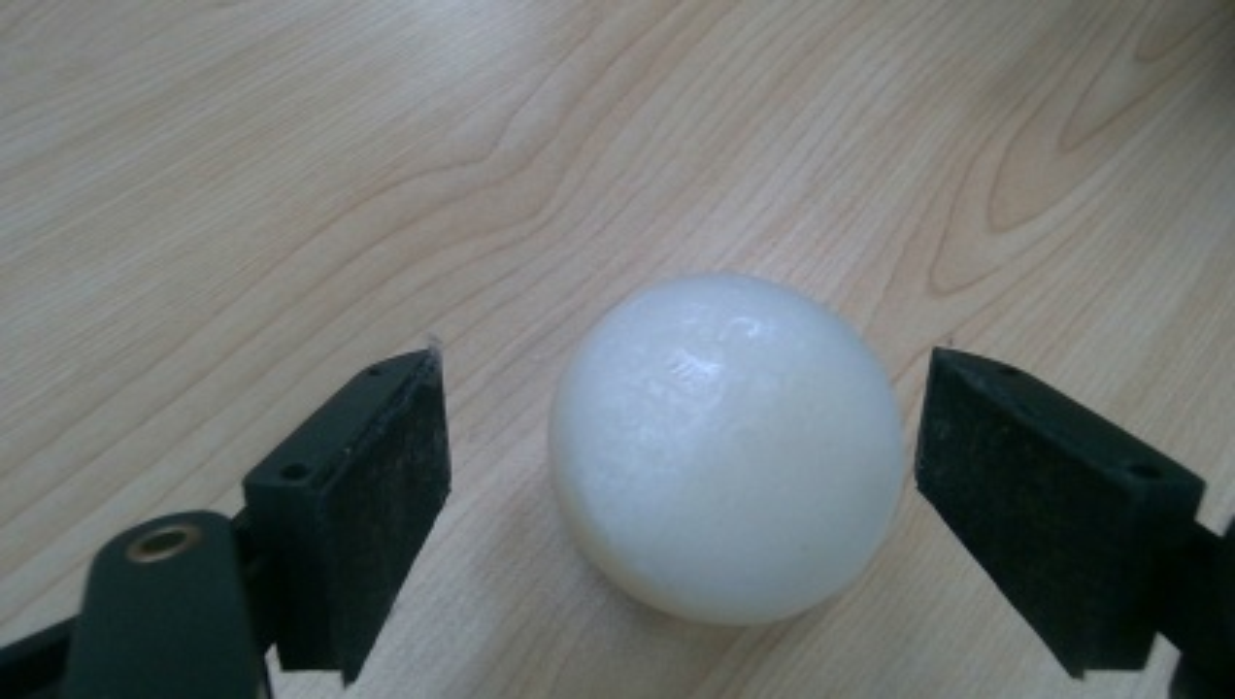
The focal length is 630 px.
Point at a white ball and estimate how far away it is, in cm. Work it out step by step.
Position in the image: (726, 455)
Edge pixels: (551, 448), (901, 448)
Span in the image = 901 - 551 = 350 px
True span ≈ 6.1 cm
Distance = focal length · true span / span in the image = 630 · 6.1 / 350 = 11.0 cm
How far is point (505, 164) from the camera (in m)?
0.18
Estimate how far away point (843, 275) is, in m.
0.16
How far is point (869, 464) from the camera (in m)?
0.11
